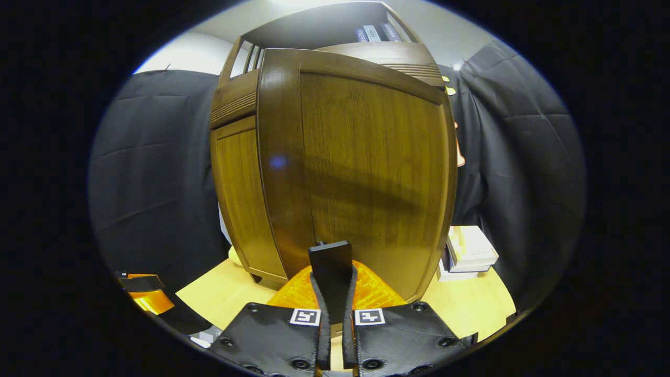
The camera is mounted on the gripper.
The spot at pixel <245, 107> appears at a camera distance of 29.5 cm.
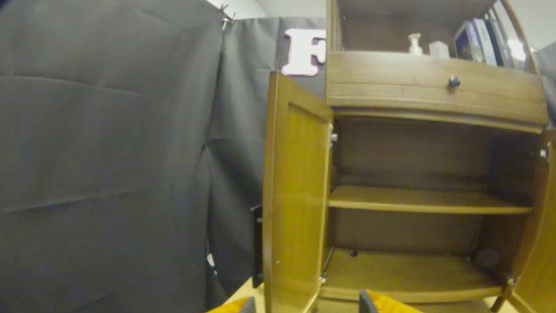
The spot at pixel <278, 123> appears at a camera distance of 32.0 cm.
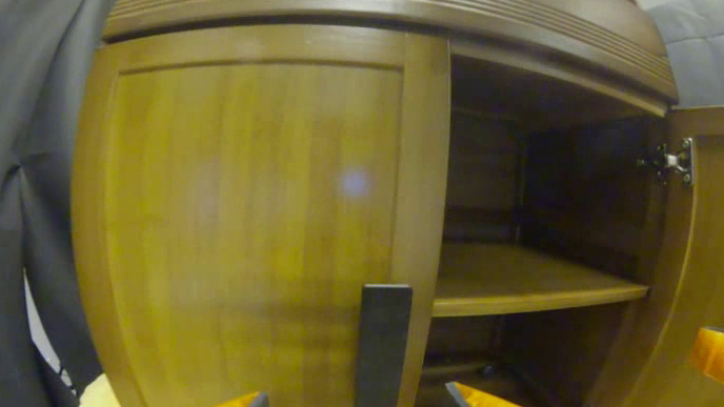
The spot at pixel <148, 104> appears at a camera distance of 20.2 cm.
